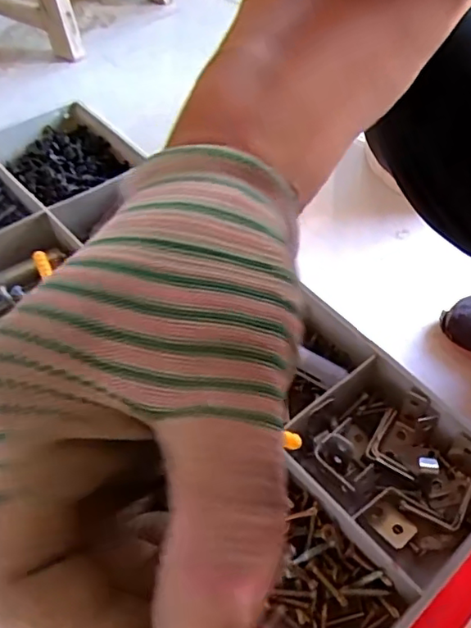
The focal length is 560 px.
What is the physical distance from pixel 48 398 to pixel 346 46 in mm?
185

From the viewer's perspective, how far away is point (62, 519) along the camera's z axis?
134 mm

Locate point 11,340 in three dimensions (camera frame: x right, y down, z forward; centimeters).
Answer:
(-5.1, 0.7, 14.5)

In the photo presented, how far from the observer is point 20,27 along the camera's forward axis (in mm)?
1071

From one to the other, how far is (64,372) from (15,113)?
94.1 centimetres

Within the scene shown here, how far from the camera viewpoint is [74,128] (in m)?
0.468

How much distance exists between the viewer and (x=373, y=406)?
1.037 ft

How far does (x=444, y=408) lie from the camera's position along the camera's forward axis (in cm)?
28.0

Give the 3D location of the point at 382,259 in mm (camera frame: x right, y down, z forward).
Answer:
(212, -76, 760)

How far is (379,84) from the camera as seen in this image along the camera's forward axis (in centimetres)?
24.6

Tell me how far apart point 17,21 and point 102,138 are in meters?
0.759

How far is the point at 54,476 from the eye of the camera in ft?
0.441

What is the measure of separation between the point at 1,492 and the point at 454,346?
22.60 inches

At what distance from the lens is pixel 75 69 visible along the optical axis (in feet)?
3.229

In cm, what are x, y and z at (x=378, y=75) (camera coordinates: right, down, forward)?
(6.5, -10.5, 24.1)

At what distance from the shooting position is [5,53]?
107.6cm
